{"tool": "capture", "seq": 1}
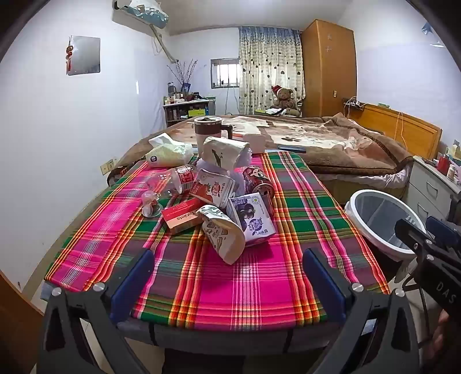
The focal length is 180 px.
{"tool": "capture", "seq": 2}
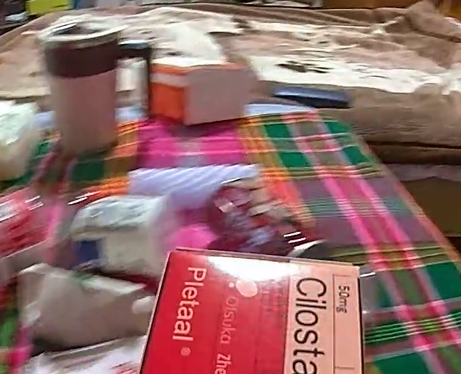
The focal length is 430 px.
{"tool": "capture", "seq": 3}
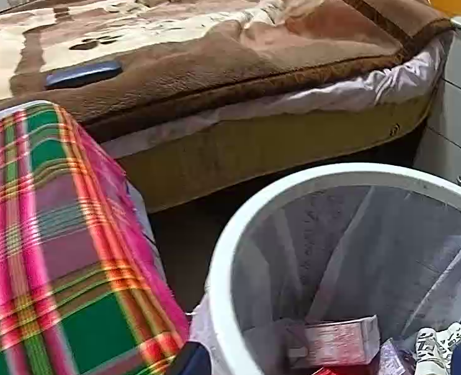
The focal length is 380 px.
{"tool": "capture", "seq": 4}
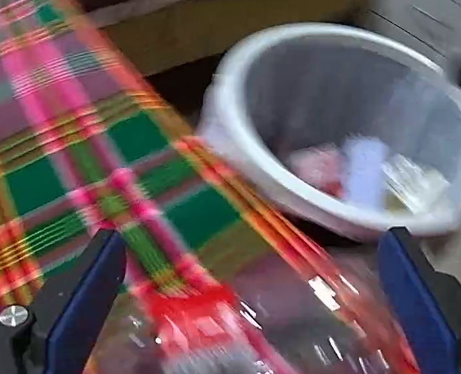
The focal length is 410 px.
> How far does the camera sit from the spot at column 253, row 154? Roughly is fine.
264 mm
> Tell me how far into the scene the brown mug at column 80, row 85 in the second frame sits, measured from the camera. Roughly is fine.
400 mm
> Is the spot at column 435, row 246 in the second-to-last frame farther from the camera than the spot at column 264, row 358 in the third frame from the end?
Yes
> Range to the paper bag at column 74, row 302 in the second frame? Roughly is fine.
202 mm
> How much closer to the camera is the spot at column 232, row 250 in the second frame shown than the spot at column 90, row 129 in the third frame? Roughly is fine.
249 mm
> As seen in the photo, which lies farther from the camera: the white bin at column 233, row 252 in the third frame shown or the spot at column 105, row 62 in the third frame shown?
The spot at column 105, row 62 in the third frame shown
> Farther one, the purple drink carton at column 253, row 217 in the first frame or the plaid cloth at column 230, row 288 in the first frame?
The purple drink carton
